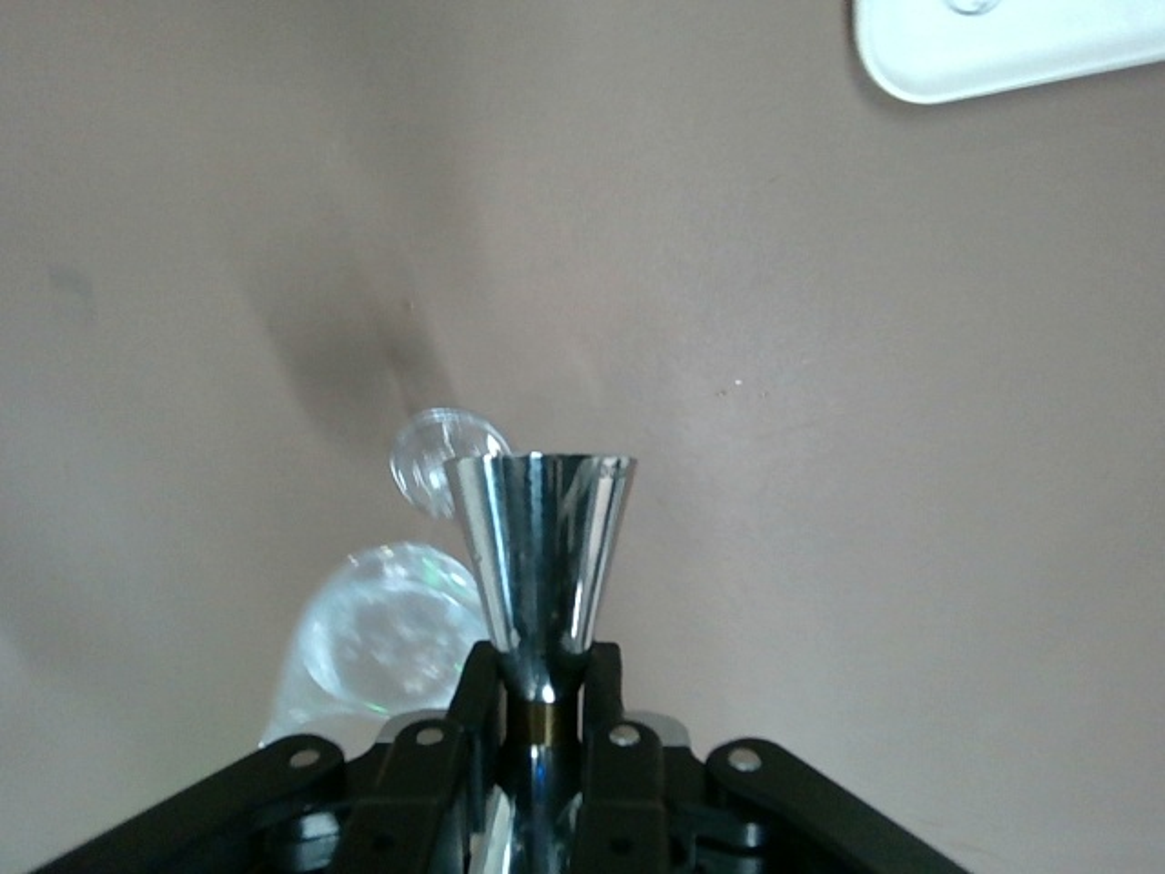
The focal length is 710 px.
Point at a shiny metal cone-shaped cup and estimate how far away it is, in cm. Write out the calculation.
Location: (539, 514)
Opposite edges: (534, 701), (540, 454)
Size in the image = √((540 − 534)² + (701 − 454)²) = 247 px
True size ≈ 4.8 cm
Distance from the camera = focal length × true size / size in the image = 710 × 4.8 / 247 = 13.8 cm
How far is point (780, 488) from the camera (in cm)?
40.8
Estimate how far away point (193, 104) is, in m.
0.309
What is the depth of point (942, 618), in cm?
45.7
